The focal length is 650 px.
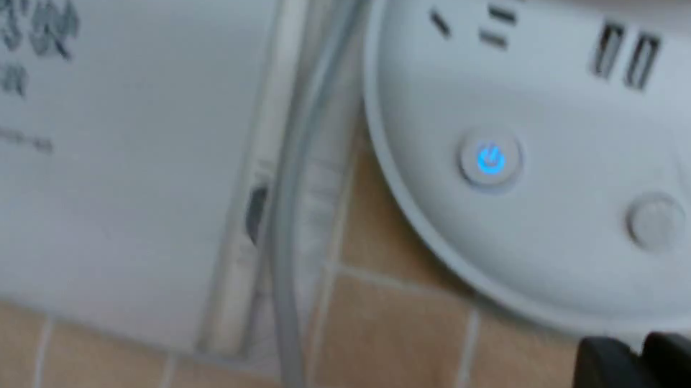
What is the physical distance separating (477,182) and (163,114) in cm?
8.8

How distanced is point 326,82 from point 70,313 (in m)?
0.098

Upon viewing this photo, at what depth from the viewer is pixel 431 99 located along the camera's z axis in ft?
0.548

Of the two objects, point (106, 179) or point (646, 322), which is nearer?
point (646, 322)

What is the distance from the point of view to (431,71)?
0.167m

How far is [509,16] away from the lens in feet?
0.532

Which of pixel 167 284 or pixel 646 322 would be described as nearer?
pixel 646 322

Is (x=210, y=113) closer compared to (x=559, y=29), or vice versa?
(x=559, y=29)

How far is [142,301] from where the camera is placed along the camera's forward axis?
18.2cm

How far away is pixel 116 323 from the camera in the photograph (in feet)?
0.603

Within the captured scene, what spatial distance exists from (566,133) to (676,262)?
40mm

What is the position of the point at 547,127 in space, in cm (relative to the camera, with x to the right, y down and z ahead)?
(5.0, -1.6, 15.8)

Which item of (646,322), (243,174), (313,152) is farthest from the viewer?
(313,152)

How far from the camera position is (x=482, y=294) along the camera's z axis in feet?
0.625

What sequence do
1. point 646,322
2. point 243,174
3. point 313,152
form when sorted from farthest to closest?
point 313,152, point 243,174, point 646,322

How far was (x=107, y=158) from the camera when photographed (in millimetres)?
188

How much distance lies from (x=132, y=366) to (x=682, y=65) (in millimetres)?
189

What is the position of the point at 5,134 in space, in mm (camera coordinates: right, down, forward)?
(-99, -17, 199)

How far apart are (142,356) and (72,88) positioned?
0.294 ft

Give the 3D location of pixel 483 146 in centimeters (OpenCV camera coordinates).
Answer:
(3.4, -1.2, 16.1)

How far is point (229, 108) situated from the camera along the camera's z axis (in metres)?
0.180

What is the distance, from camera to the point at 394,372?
0.198 m

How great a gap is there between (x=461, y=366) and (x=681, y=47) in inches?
4.15
